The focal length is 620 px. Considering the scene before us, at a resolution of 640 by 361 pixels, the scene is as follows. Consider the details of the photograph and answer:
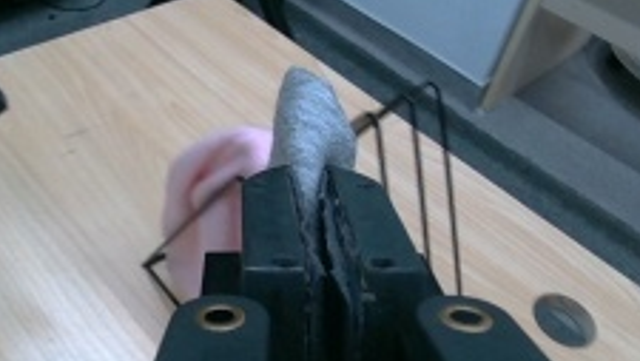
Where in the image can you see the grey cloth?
[308, 140]

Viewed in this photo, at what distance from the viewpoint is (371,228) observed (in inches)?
3.46

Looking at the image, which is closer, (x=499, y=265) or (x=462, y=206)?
(x=499, y=265)

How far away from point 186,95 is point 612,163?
52.33 inches

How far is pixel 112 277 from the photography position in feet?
1.491

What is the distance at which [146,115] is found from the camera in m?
0.589

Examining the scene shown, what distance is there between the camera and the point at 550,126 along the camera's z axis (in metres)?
1.697

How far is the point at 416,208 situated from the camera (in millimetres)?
564

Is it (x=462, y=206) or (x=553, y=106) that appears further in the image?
(x=553, y=106)

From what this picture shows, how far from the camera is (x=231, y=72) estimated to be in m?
0.661

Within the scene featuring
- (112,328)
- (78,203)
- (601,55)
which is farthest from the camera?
(601,55)

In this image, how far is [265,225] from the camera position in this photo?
88mm

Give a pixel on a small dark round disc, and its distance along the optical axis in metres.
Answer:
[567, 316], 0.514 metres

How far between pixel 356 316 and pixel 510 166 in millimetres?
1542

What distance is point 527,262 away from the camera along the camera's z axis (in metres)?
0.543

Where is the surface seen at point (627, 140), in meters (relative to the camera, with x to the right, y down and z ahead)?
(0.796, -0.105, 1.704)

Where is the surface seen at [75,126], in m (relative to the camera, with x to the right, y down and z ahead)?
(-0.231, -0.051, 0.560)

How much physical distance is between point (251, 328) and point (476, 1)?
63.55 inches

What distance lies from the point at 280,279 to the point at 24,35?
1743 millimetres
